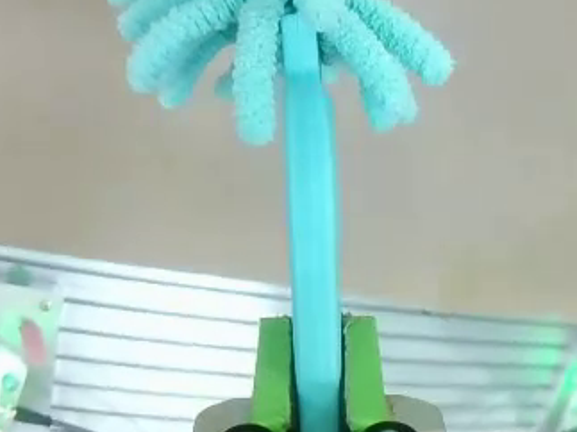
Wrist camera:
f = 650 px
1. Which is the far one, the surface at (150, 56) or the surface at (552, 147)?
The surface at (552, 147)
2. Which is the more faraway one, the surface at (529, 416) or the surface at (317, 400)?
The surface at (529, 416)
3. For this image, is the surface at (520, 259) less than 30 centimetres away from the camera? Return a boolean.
False
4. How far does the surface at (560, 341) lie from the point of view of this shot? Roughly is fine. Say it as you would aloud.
Seventy-three centimetres
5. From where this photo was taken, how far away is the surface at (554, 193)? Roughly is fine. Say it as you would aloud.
Forty-six centimetres
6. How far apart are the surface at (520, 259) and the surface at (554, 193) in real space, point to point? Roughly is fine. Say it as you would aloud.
Six centimetres
